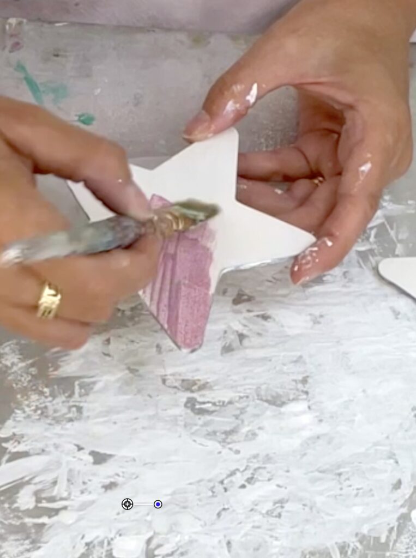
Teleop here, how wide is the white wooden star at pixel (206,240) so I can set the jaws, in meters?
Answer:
0.114 meters, roughly.
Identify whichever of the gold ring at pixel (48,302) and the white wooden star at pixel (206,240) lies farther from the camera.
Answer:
The white wooden star lies farther out.
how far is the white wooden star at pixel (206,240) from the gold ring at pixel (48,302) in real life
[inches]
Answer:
Around 4.5 inches.
